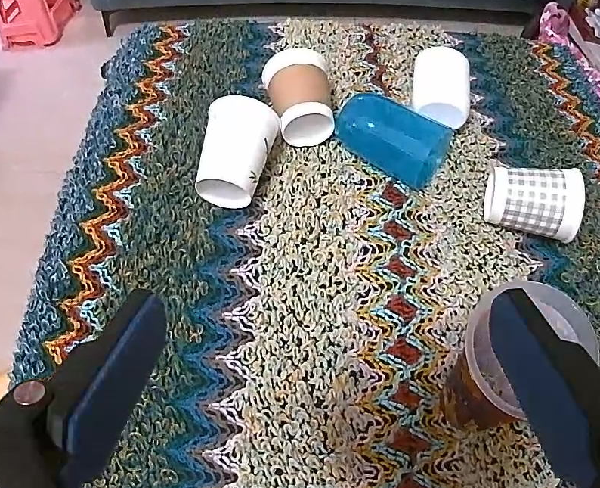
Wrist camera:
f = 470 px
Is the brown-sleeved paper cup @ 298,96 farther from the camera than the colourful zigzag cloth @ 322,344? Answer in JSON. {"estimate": true}
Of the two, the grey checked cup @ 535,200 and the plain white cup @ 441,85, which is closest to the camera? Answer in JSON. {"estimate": "grey checked cup"}
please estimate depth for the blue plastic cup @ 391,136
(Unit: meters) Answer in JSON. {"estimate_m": 0.41}
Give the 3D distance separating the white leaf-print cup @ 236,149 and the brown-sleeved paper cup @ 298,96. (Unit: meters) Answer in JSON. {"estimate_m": 0.09}
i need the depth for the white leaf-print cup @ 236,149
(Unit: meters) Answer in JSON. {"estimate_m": 0.39}
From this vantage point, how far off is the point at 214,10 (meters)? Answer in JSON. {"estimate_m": 1.50}
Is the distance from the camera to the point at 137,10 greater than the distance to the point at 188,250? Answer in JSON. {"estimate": true}
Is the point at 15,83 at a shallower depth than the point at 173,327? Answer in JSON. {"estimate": false}
